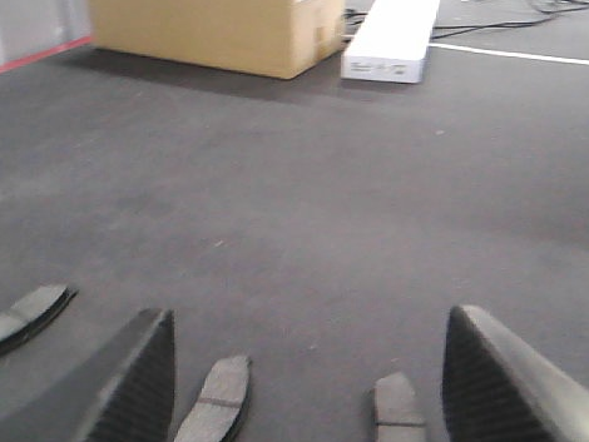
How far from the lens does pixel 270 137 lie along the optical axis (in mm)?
889

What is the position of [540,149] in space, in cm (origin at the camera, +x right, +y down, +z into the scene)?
(34.3, -10.0, 85.5)

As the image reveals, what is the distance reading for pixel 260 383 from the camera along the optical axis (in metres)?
0.476

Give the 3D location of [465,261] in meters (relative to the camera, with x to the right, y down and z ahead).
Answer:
(0.171, 0.040, 0.617)

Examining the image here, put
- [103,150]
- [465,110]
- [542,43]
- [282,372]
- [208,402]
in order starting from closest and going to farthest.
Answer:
[208,402]
[282,372]
[103,150]
[465,110]
[542,43]

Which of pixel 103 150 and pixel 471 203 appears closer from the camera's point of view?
pixel 471 203

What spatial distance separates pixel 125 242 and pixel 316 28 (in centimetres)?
67.3

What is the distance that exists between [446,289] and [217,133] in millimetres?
452

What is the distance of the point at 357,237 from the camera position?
0.655 m

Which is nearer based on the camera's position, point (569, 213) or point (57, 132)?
point (569, 213)

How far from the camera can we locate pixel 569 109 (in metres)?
0.992

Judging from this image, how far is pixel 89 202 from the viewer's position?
0.720 meters

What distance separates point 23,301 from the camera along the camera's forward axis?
0.544 m

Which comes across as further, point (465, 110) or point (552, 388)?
point (465, 110)

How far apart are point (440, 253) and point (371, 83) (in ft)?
1.816

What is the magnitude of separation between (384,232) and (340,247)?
0.186ft

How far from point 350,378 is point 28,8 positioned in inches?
43.87

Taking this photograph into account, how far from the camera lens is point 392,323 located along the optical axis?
535 mm

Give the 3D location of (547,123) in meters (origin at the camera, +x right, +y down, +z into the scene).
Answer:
(0.386, -0.150, 0.938)

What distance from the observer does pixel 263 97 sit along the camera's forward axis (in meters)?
1.037

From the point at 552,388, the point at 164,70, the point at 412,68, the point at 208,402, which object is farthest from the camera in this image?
the point at 164,70

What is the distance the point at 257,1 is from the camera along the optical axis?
106.3 cm

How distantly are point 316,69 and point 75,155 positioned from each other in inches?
20.51
